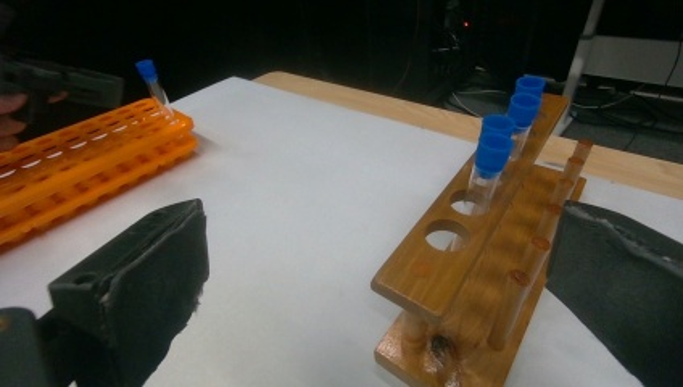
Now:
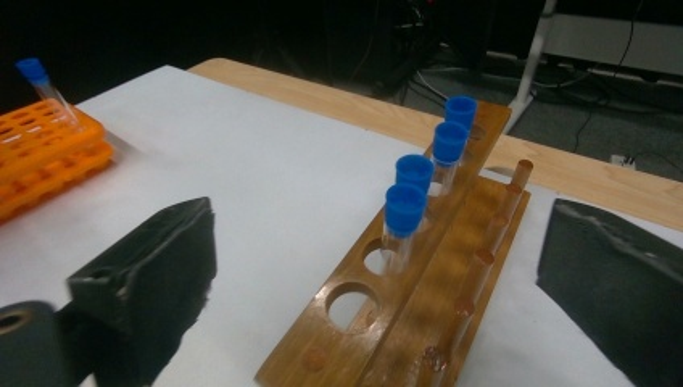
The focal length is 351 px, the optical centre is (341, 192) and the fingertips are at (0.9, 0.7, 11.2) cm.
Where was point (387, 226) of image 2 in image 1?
[476, 169]
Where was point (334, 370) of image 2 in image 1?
[438, 276]
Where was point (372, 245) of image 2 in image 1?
[456, 196]
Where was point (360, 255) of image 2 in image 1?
[447, 201]
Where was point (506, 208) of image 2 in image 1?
[562, 192]
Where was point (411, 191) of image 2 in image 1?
[498, 137]
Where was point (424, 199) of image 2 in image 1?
[509, 143]
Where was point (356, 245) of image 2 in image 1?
[441, 196]
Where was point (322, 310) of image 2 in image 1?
[422, 235]
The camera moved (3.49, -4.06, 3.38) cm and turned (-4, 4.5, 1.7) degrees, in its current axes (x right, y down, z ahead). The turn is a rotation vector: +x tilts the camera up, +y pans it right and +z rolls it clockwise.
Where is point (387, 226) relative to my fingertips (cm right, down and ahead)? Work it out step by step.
Match in image 1: (476, 169)
Lens distortion: small
Corrected for the turn = (476, 169) rotated by (4, -4.5, -1.7) degrees = (445, 142)
Shift in y = 142 - 226 = -84 px
Pixels from centre = 142 - 192 = -50 px
Depth = (focal length × move down - pixels from centre × move ahead) / shift = (351 × (-4.06) - (-50) × 3.38) / (-84) = (-1425.06 - (-169)) / (-84) = -1256.06 / (-84) = 15.0 cm
Right of the camera = (x - centre x) × depth / focal length = (387 - 341) × 15.0 / 351 = 2.0 cm
Down from the camera = (y - centre y) × depth / focal length = (226 - 192) × 15.0 / 351 = 1.5 cm
From the fingertips = (right, down, depth) - fingertips = (2.0, 1.5, 15.0) - (0.9, 0.7, 11.2) = (1.1, 0.8, 3.8) cm
Would closing now pinch that exact spot? no
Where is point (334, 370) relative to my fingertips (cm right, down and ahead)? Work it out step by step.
Match in image 1: (438, 276)
Lens distortion: small
Corrected for the turn = (438, 276) rotated by (4, -4.5, -1.7) degrees = (410, 247)
Shift in y = 247 - 370 = -123 px
Pixels from centre = 247 - 192 = 55 px
Depth = (focal length × move down - pixels from centre × move ahead) / shift = (351 × (-4.06) - 55 × 3.38) / (-123) = (-1425.06 - 185.9) / (-123) = -1610.96 / (-123) = 13.1 cm
Right of the camera = (x - centre x) × depth / focal length = (334 - 341) × 13.1 / 351 = -0.3 cm
Down from the camera = (y - centre y) × depth / focal length = (370 - 192) × 13.1 / 351 = 6.6 cm
From the fingertips = (right, down, depth) - fingertips = (-0.3, 6.6, 13.1) - (0.9, 0.7, 11.2) = (-1.2, 5.9, 1.9) cm
Would closing now pinch that exact spot? no
